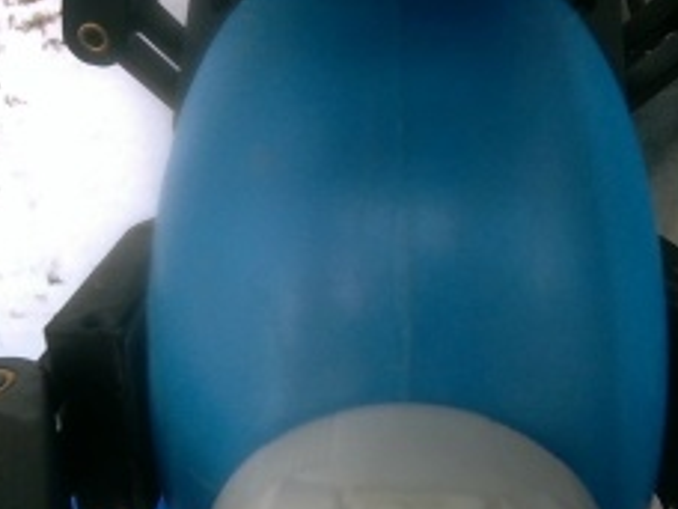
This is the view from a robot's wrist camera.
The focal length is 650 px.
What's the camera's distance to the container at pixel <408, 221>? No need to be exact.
About 64 mm
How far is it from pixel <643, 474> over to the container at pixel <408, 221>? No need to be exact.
About 38 mm
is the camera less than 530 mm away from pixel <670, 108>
Yes
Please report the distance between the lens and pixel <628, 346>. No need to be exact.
About 68 mm
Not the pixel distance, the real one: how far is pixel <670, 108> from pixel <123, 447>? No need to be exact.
About 438 mm
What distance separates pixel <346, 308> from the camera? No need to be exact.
About 64 mm
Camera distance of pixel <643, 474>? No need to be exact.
About 71 mm
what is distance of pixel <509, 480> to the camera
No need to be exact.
About 55 mm
